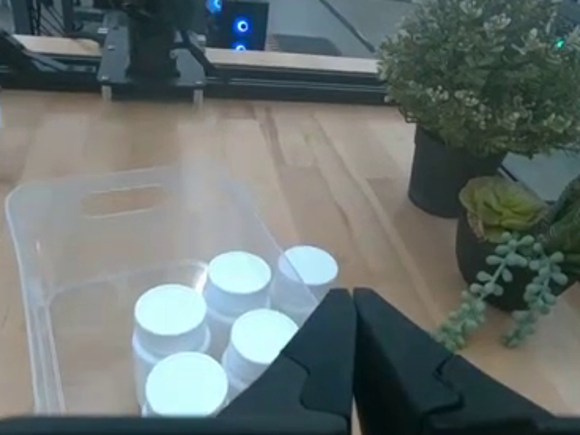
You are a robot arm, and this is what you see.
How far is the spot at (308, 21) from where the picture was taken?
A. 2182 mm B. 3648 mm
B.
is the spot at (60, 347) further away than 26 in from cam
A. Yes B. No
B.
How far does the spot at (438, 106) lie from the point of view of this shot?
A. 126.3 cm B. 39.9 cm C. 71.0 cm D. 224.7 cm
B.
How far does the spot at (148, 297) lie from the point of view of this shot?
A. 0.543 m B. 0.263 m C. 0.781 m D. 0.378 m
B.
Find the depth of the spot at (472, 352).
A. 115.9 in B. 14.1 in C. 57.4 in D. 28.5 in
B.
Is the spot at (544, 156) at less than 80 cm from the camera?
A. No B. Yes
B.
